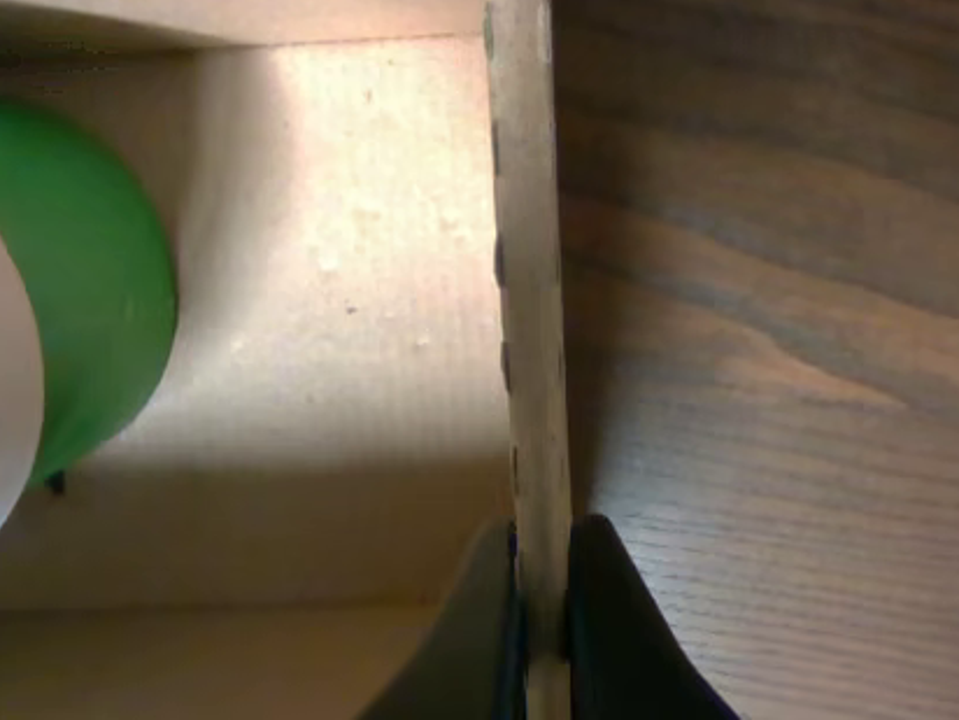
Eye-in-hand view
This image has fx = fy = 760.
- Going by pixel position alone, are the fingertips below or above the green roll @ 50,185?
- below
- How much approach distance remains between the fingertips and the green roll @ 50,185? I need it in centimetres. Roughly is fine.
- 6 centimetres
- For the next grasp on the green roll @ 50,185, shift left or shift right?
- left
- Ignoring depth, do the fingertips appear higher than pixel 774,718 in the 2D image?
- yes
